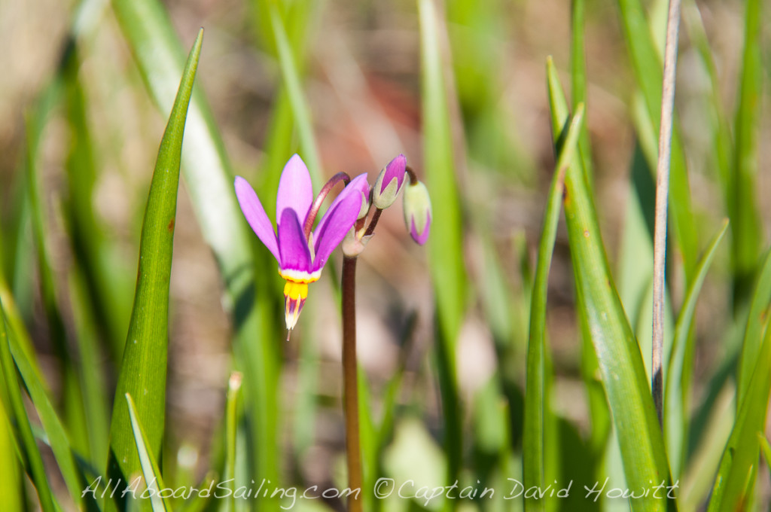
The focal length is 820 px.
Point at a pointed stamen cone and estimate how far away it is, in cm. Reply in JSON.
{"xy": [294, 302], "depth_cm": 13.5}
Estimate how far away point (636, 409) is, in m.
0.118
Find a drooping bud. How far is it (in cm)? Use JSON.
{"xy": [417, 211], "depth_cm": 13.7}
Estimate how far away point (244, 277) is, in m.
0.157
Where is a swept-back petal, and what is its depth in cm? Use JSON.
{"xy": [339, 219], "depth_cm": 11.4}
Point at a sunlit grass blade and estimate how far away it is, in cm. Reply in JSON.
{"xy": [150, 299], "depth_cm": 11.5}
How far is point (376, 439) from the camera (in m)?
0.160
